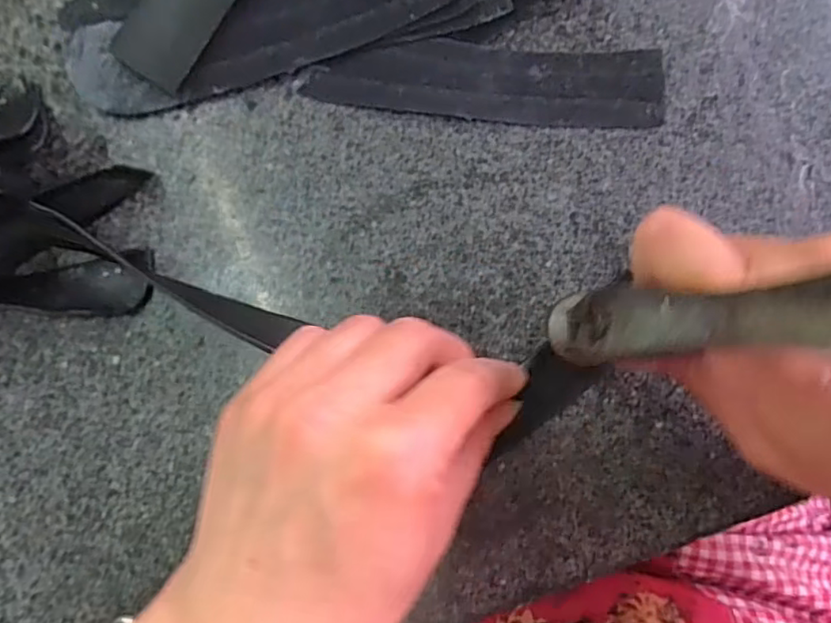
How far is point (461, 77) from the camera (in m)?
0.254
